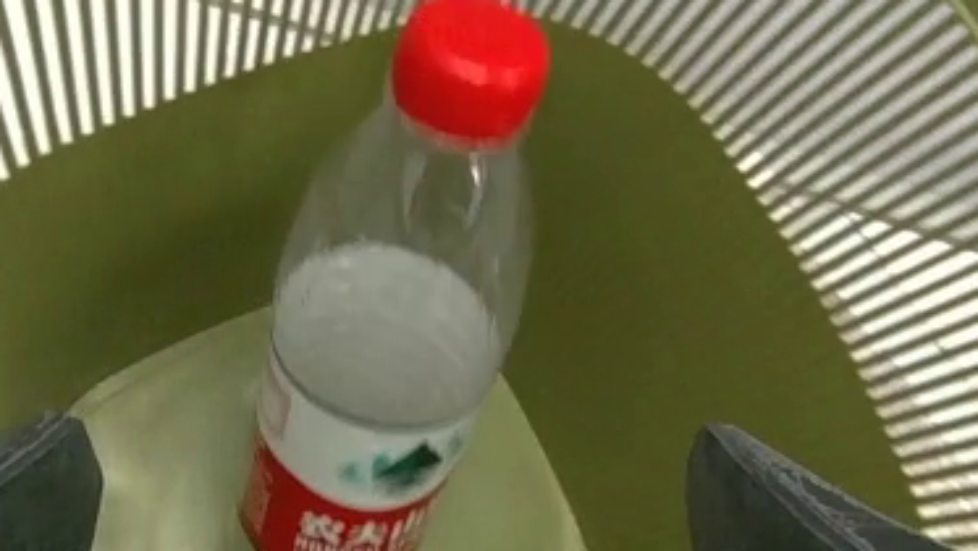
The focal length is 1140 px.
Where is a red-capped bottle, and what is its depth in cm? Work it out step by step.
Pixel: (402, 279)
Edge pixels: (276, 286), (513, 333)
Size in pixels = √((513 - 276)² + (333 - 286)²) = 242 px
True size ≈ 5.8 cm
Distance = focal length · true size / size in pixels = 1140 · 5.8 / 242 = 27.3 cm
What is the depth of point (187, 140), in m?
0.298
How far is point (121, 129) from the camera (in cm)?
27.1
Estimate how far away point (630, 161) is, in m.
0.335
